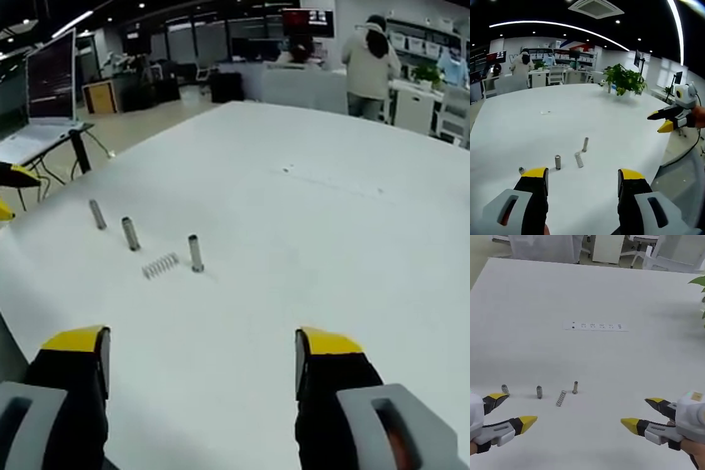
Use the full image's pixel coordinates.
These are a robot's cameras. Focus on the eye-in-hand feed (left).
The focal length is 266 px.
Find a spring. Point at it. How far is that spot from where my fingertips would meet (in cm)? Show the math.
Where the fingertips would meet: pixel (204, 338), depth ≈ 12.5 cm
Spring: pixel (161, 265), depth ≈ 37.6 cm
Ahead = object depth - fingertip depth = 37.6 - 12.5 = 25.1 cm
Right of the fingertips ≈ -5.5 cm
Down from the fingertips ≈ 0.8 cm
Distance = sqrt(ahead^2 + right^2 + down^2) = sqrt(25.1^2 + (-5.5)^2 + 0.8^2) = 25.7 cm
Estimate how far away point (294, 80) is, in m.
1.13
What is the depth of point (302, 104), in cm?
115.7
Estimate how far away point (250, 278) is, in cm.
33.7
